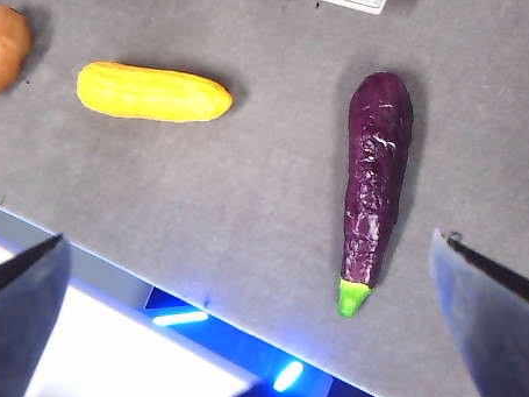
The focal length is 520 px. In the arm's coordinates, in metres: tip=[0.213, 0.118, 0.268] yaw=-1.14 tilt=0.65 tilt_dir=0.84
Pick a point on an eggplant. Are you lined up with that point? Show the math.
Eggplant: at (381, 115)
Going straight down, the gripper lands at: (354, 258)
Offset right in the image ≈ 0.022 m
Offset up in the image ≈ 0.092 m
Image right, in the arm's axes = (cos(yaw), sin(yaw)) = (cos(-1.14), sin(-1.14)) = (0.418, -0.909)
Image up, in the arm's axes = (-sin(yaw), cos(yaw)) = (0.909, 0.418)
Move = offset right × image right + offset up × image up = 0.022 × (0.418, -0.909) + 0.092 × (0.909, 0.418) = (0.093, 0.018) m
Goal = tip + move = (0.213, 0.118) + (0.093, 0.018) = (0.306, 0.136) m
Distance to move = √(0.093² + 0.018²) = 0.095 m
Lined up (within 0.02 m)? 0.095 ≥ 0.02, so no
